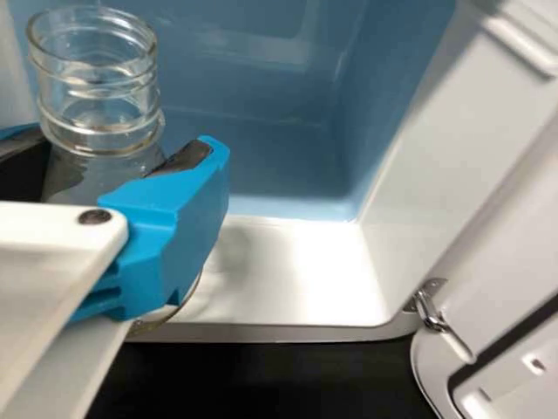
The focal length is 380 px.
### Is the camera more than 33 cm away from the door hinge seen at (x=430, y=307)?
no

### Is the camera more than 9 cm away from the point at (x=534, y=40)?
yes

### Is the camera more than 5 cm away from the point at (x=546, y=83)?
yes

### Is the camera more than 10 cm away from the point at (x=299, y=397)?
yes

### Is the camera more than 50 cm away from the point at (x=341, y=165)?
no

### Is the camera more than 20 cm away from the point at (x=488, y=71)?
no

